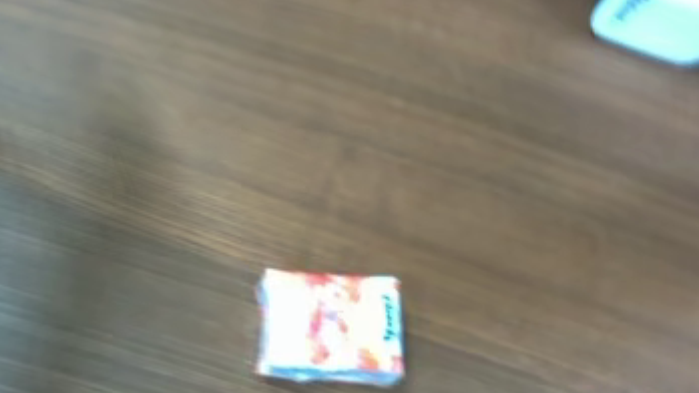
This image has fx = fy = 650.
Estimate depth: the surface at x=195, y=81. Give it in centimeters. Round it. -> Its depth is about 40 cm.
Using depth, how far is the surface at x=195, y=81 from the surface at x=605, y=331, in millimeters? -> That's roughly 291 mm.
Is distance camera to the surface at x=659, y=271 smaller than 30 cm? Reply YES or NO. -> NO
